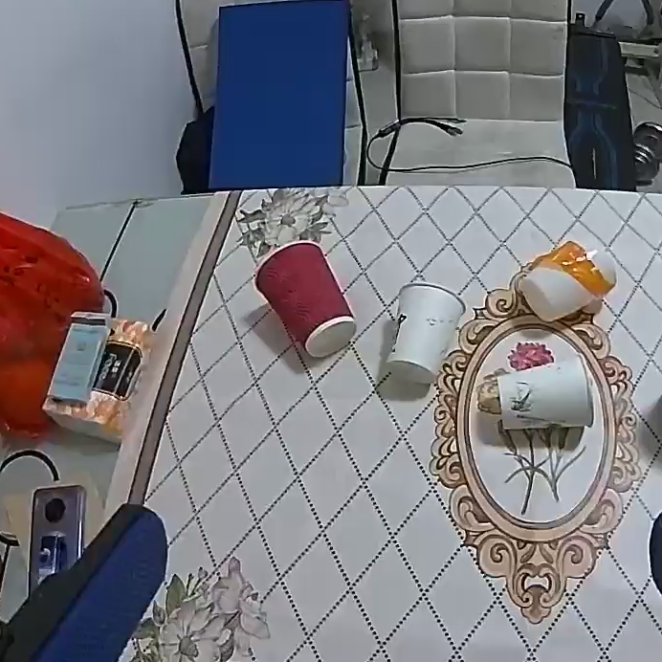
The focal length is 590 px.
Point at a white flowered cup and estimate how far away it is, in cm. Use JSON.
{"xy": [542, 396], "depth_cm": 54.3}
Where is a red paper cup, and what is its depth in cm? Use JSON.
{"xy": [303, 298], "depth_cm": 61.5}
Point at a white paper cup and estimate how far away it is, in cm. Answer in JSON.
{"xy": [423, 329], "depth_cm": 59.3}
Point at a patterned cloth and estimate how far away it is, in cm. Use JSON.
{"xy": [365, 605], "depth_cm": 49.8}
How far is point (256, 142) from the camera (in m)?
1.171
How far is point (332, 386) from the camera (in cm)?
62.8
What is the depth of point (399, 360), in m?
0.586
